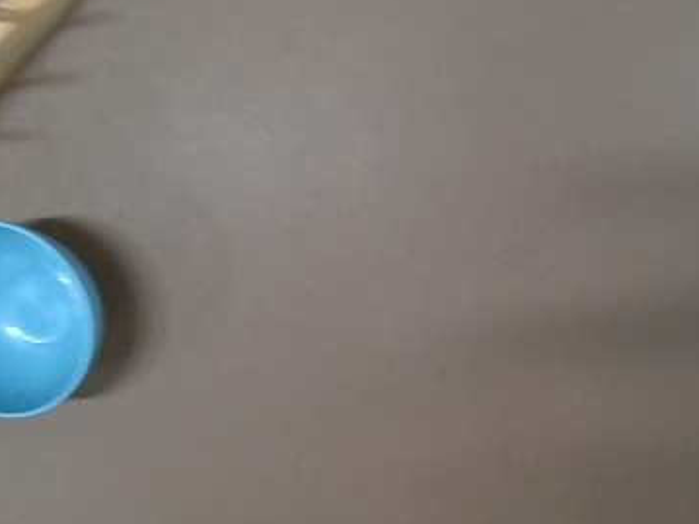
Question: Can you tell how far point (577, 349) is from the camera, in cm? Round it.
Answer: Approximately 51 cm.

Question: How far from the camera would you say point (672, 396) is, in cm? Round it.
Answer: Roughly 51 cm.

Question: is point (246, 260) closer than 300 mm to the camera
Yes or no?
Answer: no

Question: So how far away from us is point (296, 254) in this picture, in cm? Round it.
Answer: It's 54 cm away.

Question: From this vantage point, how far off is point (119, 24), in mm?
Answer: The depth is 536 mm.

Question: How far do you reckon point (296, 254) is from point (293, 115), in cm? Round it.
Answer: I'd say 9 cm.

